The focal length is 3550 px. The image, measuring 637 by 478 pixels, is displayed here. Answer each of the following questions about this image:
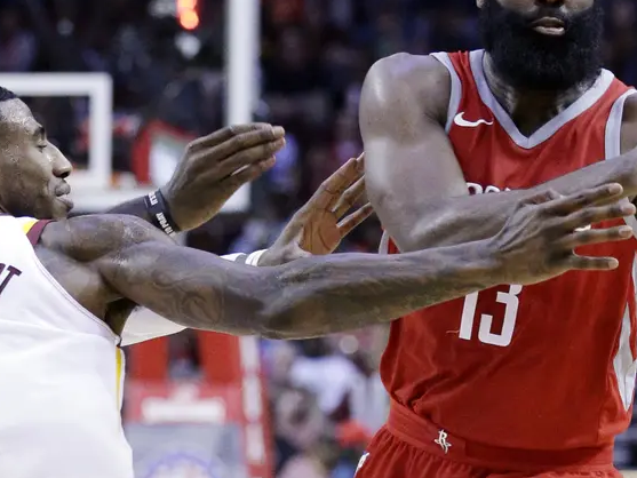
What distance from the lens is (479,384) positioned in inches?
364

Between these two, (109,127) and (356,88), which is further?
(356,88)

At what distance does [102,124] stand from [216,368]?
2.86 meters

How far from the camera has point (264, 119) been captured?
30.7 m

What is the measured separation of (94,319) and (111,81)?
1297 cm

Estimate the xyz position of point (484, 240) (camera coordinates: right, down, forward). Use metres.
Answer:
(0.35, 0.00, 7.44)

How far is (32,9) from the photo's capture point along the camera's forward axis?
2138 centimetres

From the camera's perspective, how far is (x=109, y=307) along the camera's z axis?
305 inches

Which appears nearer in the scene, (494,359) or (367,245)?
(494,359)

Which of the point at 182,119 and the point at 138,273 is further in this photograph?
the point at 182,119

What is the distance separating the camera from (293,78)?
3407 centimetres

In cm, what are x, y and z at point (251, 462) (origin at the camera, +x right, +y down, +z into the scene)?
(-41, 136, 2167)

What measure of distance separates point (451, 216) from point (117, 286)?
147cm

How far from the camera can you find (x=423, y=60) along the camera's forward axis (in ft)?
32.5

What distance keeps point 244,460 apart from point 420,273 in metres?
14.4

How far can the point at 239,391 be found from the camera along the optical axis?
22090 millimetres

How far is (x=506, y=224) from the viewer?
288 inches

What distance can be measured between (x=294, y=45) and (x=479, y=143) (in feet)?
82.3

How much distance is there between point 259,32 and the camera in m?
35.1

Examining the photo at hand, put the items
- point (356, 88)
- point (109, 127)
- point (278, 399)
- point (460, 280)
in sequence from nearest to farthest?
point (460, 280)
point (109, 127)
point (278, 399)
point (356, 88)

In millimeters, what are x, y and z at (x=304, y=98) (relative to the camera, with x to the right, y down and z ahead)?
(-130, -1327, 33635)

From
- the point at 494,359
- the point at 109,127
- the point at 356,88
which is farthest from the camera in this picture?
the point at 356,88

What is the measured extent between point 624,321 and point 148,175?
35.7 ft
